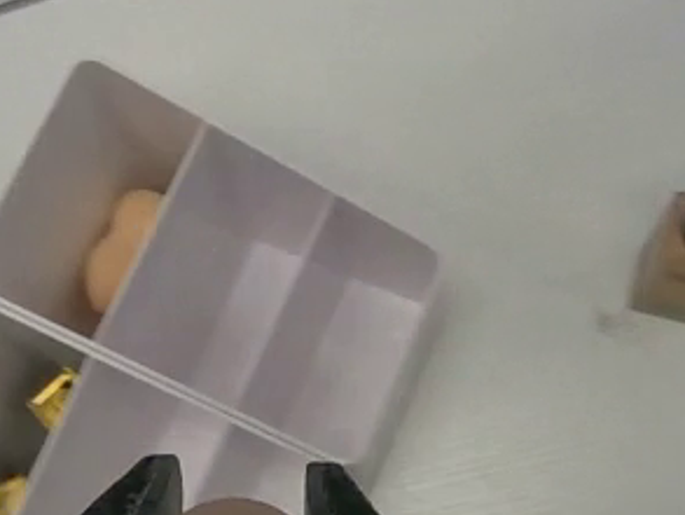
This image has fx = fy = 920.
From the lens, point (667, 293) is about 15.3 inches away.
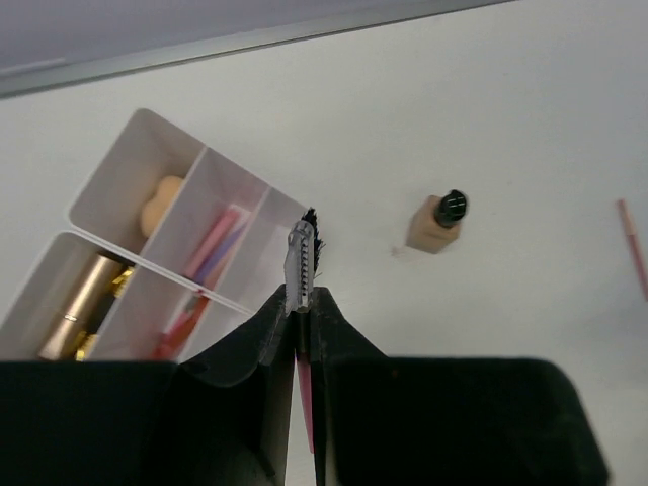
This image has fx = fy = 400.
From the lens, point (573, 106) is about 16.9 inches away.
